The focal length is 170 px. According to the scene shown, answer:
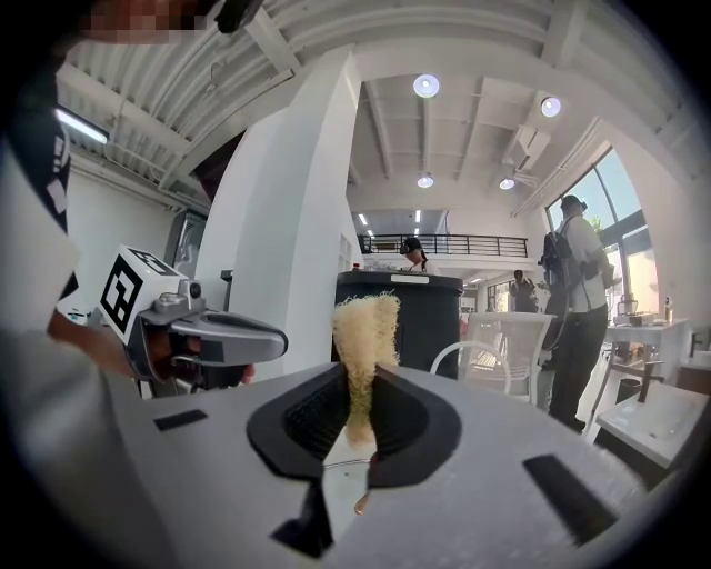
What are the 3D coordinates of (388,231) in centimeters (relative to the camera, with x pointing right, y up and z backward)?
(124.1, 196.4, -669.6)

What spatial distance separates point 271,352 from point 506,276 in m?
7.660

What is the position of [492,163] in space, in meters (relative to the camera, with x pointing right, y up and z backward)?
(4.655, 3.994, -4.137)

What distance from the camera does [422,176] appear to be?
4945mm

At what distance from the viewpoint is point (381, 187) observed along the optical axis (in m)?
6.096

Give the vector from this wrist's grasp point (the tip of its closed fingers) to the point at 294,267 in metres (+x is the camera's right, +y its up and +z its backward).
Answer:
(-0.130, 0.079, -0.241)

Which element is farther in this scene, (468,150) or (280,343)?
(468,150)

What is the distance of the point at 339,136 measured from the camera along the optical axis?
0.516m

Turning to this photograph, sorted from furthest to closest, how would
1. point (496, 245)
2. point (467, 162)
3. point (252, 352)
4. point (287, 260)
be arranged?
point (496, 245), point (467, 162), point (287, 260), point (252, 352)

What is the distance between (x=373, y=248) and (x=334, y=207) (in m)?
5.863

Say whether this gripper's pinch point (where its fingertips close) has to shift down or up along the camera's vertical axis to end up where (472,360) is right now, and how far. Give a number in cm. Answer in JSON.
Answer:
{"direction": "down", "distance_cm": 37.9}

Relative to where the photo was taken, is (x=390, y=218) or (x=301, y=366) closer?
(x=301, y=366)

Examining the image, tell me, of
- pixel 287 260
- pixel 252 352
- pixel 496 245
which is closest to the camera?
pixel 252 352

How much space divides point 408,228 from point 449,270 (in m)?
2.326

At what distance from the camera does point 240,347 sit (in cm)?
9.8

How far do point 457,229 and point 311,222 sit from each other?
678.2 cm

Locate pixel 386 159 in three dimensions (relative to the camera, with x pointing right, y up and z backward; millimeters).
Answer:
(994, 4292, -5192)

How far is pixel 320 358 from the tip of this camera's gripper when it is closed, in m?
0.418

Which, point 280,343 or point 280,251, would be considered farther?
point 280,251

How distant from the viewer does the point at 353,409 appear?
0.100 meters

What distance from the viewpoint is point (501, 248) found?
5.056m

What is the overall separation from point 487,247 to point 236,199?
713.2 cm

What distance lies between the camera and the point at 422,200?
577.4cm

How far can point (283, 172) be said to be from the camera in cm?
38.9

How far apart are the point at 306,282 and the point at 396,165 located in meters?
6.862

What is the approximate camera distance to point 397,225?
6491mm

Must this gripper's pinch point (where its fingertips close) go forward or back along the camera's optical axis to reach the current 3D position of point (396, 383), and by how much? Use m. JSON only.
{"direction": "back", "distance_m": 0.027}
